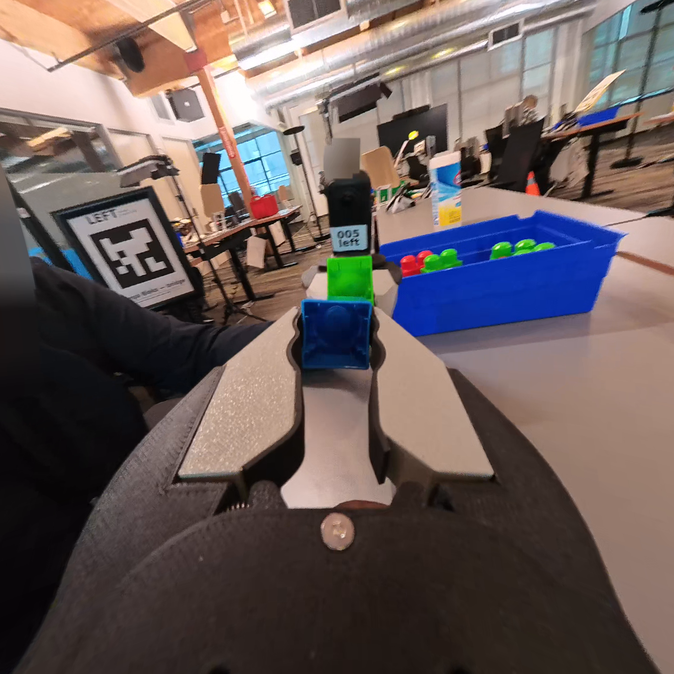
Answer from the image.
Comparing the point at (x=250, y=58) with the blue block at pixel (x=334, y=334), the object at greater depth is the point at (x=250, y=58).
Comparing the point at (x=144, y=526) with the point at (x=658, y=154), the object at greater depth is the point at (x=658, y=154).
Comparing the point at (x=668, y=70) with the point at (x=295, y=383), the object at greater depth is the point at (x=668, y=70).
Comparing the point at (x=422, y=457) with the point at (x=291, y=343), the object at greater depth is the point at (x=291, y=343).
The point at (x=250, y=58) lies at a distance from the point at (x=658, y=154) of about 6158 mm.
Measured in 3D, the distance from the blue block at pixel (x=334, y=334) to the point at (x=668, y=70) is 7815 mm.
